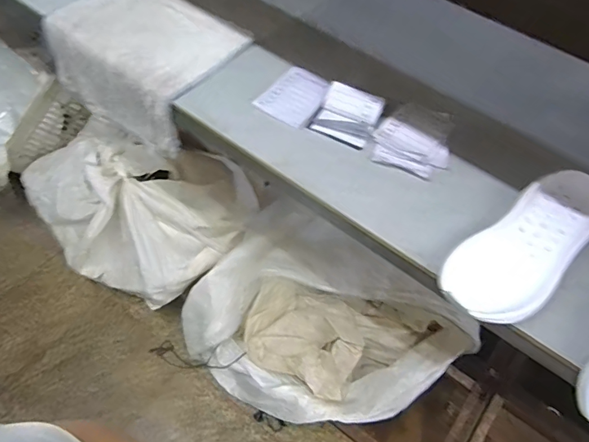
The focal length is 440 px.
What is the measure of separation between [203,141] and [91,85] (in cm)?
55.5

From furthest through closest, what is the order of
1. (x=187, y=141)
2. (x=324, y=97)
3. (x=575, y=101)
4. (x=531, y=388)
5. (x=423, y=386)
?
(x=531, y=388)
(x=187, y=141)
(x=423, y=386)
(x=575, y=101)
(x=324, y=97)

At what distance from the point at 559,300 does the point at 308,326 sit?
29.36 inches

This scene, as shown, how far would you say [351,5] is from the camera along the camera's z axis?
1.03 meters

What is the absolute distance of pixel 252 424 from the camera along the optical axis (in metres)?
1.30

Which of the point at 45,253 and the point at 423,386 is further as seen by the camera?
the point at 45,253

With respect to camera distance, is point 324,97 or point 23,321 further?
point 23,321

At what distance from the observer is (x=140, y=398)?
1329mm

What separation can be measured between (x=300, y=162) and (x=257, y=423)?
3.167ft

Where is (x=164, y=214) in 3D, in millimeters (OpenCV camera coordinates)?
(-388, -19, 1300)

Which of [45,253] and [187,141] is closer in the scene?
[187,141]

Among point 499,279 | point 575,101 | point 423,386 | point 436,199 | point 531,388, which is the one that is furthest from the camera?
point 531,388

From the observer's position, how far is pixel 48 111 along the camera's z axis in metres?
1.34

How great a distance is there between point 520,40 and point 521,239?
2.019 feet

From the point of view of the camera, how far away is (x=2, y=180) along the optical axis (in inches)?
52.81

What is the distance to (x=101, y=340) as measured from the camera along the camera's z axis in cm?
141.5

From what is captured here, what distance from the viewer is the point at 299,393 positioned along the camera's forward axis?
3.960 ft

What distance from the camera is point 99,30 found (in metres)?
0.76

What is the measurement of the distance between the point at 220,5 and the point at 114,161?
0.60 metres

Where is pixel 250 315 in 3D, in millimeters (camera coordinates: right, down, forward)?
(-116, 250, 1157)

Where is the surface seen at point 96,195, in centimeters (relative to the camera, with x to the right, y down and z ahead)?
(-59.6, -7.7, 130.6)

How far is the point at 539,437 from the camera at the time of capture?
51.07 inches

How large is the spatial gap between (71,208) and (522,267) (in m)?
1.23
